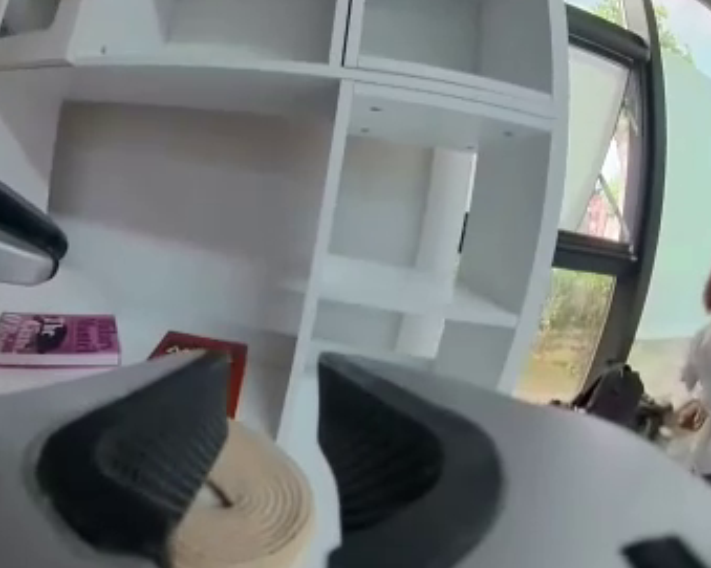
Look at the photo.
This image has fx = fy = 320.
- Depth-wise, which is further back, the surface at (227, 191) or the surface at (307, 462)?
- The surface at (227, 191) sits farther back.
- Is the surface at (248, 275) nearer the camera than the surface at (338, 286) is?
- No.
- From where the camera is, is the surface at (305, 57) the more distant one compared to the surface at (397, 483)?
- Yes.
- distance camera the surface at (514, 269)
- It's 419 millimeters away.
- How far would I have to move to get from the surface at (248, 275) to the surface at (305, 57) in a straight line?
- About 493 millimeters.
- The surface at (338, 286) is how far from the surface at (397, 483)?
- Best guess: 305 millimeters.
